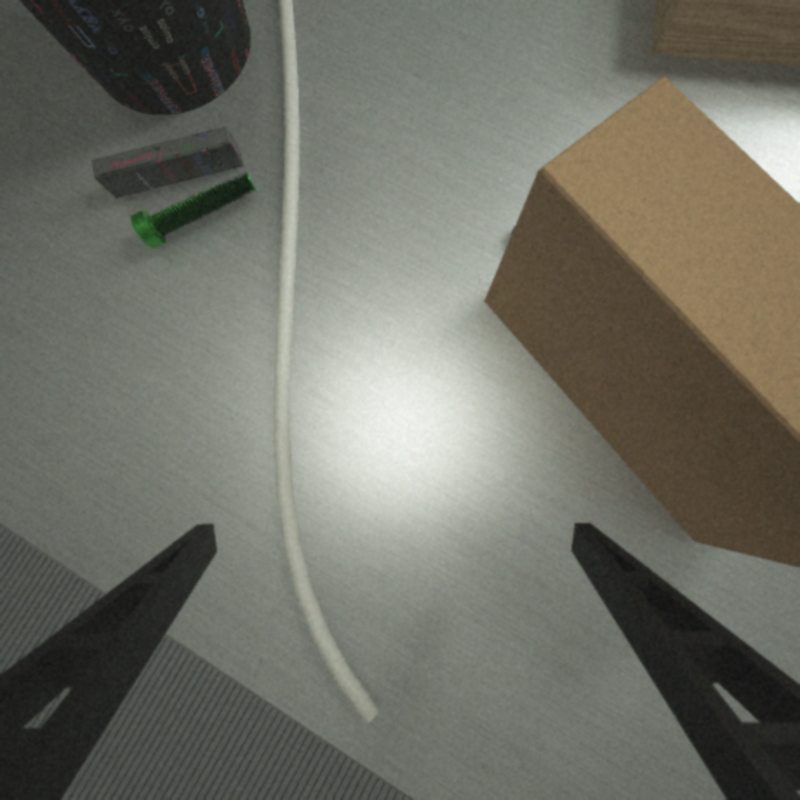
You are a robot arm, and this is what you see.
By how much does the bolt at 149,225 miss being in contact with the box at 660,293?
11.5 cm
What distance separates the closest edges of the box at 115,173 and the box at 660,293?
13.2 cm
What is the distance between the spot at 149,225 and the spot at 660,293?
19.8 cm
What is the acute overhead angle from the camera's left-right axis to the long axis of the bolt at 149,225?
27 deg
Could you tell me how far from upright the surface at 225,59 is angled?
6 deg
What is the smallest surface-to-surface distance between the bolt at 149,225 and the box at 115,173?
1.0 cm
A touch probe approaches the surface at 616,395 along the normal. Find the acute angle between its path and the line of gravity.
90 deg
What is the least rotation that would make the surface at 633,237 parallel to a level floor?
0 deg
